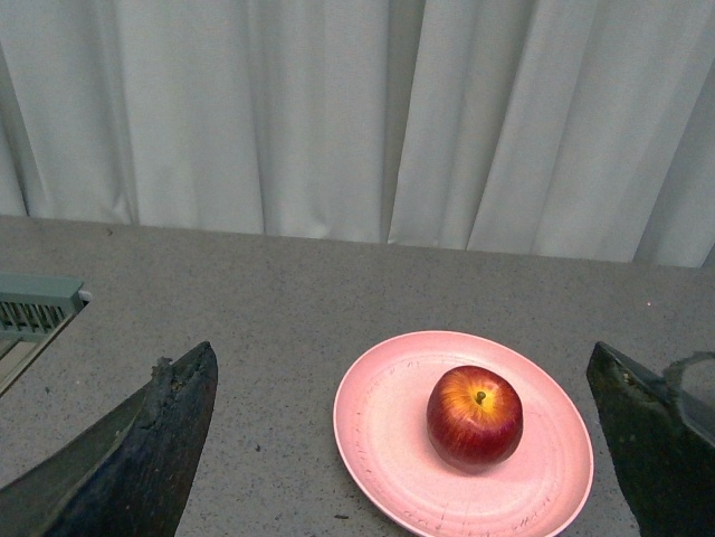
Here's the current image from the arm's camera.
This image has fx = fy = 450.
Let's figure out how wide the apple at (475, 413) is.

Around 74 millimeters

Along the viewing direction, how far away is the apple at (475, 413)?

Around 345 millimeters

